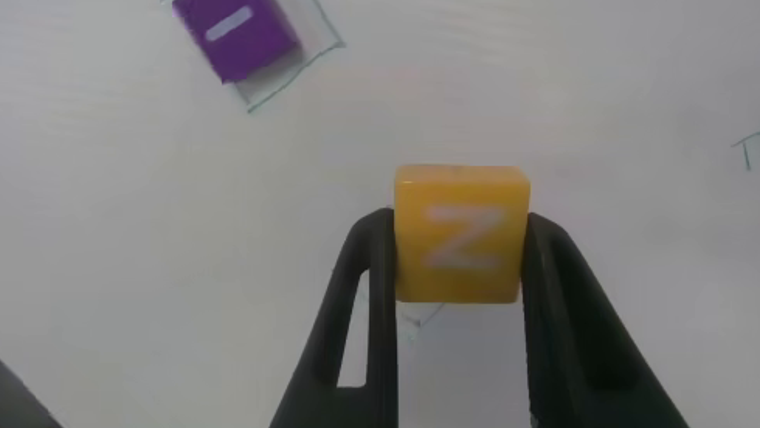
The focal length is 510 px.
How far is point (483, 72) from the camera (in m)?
0.190
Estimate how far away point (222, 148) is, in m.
0.196
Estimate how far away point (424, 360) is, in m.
0.230
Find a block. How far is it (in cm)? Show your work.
Location: (459, 210)
Edge pixels: (397, 232), (524, 235)
Size in pixels = √((524 − 397)² + (235 − 232)²) = 127 px
True size ≈ 2.8 cm
Depth = focal length × true size ÷ size in pixels = 510 × 2.8 ÷ 127 = 11.2 cm
